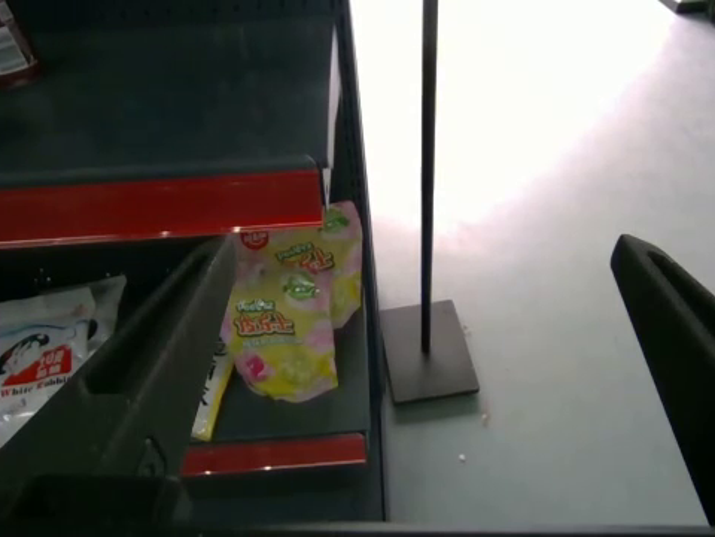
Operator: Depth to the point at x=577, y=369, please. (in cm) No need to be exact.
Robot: Around 129 centimeters
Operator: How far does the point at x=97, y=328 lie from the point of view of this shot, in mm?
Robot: Around 745 millimeters
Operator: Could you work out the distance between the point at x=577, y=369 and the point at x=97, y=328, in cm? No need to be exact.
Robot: Around 113 centimeters
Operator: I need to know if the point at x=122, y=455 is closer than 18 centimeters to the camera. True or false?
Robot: True
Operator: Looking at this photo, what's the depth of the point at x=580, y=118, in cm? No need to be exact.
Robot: Around 198 centimeters
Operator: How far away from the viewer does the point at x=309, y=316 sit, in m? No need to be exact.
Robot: Around 0.58 meters
